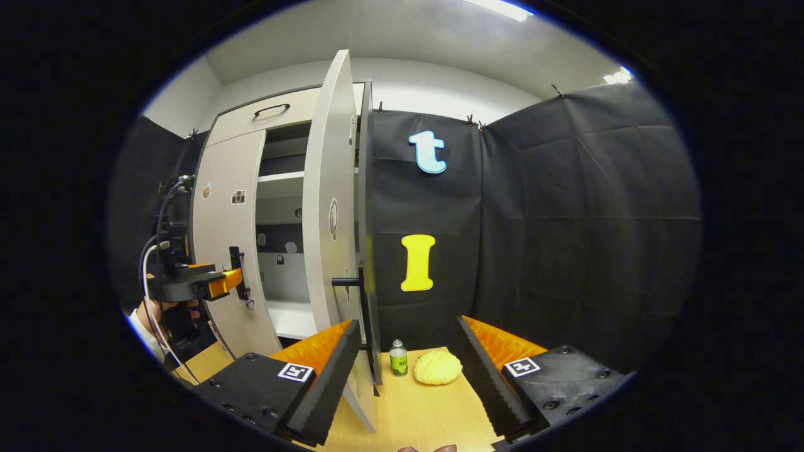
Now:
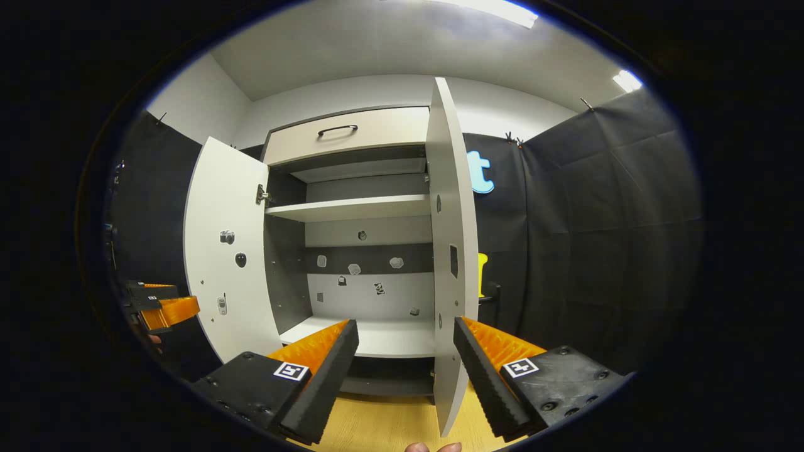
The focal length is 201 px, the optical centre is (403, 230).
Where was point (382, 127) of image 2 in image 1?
[310, 104]
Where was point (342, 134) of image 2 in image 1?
[275, 113]
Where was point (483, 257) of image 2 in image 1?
[431, 240]
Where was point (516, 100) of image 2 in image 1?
[486, 85]
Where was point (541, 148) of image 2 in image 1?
[502, 131]
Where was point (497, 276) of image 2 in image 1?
[445, 260]
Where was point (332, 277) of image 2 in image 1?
[271, 255]
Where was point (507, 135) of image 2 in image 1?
[469, 118]
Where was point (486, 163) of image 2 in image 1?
[440, 143]
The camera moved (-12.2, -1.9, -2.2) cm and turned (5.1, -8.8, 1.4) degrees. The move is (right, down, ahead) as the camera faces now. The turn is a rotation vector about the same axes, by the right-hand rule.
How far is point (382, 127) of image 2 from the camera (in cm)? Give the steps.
Match in image 1: (310, 104)
Lens distortion: too large to triangulate
Depth ≈ 45.7 cm
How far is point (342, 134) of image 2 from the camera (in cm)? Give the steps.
Match in image 1: (275, 113)
Lens distortion: too large to triangulate
Depth ≈ 45.5 cm
